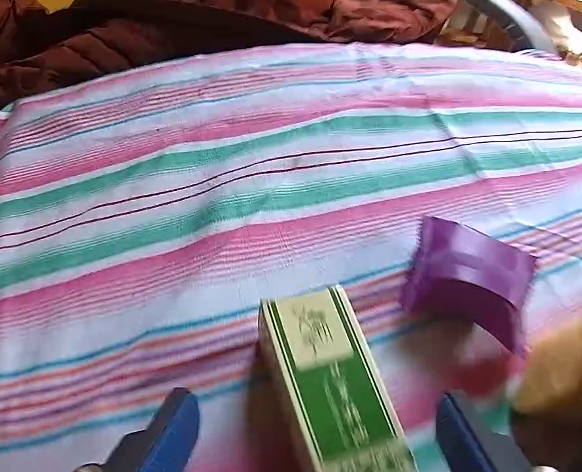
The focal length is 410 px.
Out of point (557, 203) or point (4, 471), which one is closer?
point (4, 471)

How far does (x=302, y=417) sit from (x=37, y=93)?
359 millimetres

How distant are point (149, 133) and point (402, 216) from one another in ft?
0.503

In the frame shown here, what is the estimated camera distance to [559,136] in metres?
0.272

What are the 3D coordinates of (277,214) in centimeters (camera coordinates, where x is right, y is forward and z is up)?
(-0.6, 19.6, 1.0)

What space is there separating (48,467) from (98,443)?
25 millimetres

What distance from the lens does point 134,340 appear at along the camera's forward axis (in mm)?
151

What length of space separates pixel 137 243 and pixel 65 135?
0.112 meters

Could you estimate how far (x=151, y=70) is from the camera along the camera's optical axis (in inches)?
10.95

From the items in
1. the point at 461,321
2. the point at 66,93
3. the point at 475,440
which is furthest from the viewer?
the point at 66,93

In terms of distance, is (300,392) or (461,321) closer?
(300,392)

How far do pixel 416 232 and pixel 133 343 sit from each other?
0.466 feet

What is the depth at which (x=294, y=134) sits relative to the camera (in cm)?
23.3

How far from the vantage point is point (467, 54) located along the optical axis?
0.334m

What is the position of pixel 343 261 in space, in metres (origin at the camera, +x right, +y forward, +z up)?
(0.024, 0.183, -0.011)

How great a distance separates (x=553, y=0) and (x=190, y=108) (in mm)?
846

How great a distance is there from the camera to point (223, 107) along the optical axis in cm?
24.6

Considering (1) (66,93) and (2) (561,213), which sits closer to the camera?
(2) (561,213)

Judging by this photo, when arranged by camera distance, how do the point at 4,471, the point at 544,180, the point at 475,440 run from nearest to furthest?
the point at 475,440 < the point at 4,471 < the point at 544,180

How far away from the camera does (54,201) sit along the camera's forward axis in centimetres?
19.3

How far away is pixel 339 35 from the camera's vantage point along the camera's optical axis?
35.7 centimetres

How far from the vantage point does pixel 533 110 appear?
290 mm

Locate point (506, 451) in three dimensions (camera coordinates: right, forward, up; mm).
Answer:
(49, 73, -48)
